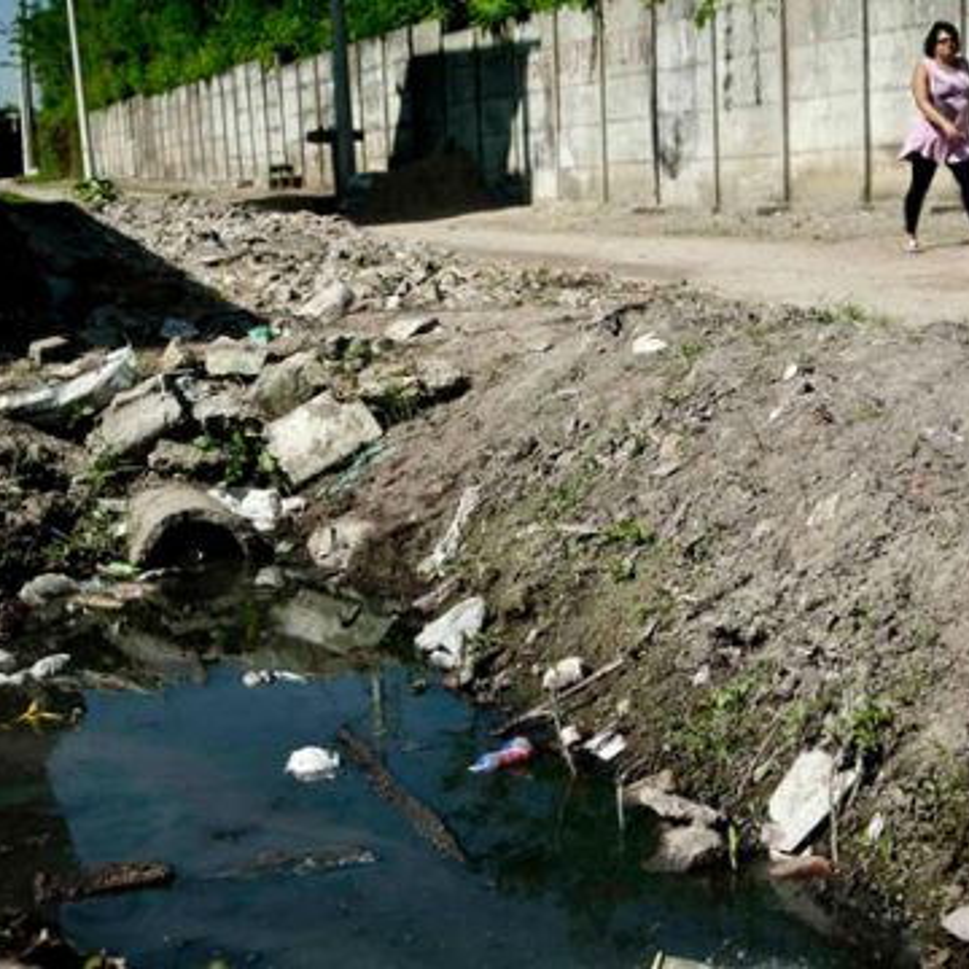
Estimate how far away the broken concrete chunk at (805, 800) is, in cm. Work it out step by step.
Edges: (839, 754), (767, 847)
Physical size ≈ 24.0 cm
Size in pixels = √((839 − 767)² + (847 − 754)²) = 118 px
Focal length ≈ 1360 px
Depth = focal length × physical size ÷ size in pixels = 1360 × 24.0 ÷ 118 = 276.6 cm
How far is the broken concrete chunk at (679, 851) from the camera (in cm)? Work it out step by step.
Edges: (644, 862), (722, 853)
Physical size ≈ 15.9 cm
Size in pixels = √((722 − 644)² + (862 − 853)²) = 79 px
Depth = focal length × physical size ÷ size in pixels = 1360 × 15.9 ÷ 79 = 273.7 cm
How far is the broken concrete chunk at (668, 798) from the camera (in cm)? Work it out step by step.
Edges: (635, 780), (722, 821)
Physical size ≈ 20.8 cm
Size in pixels = √((722 − 635)² + (821 − 780)²) = 96 px
Depth = focal length × physical size ÷ size in pixels = 1360 × 20.8 ÷ 96 = 294.7 cm
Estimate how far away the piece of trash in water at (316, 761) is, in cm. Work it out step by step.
Edges: (283, 764), (340, 764)
Physical size ≈ 13.5 cm
Size in pixels = 340 − 283 = 57 px
Depth = focal length × physical size ÷ size in pixels = 1360 × 13.5 ÷ 57 = 322.1 cm
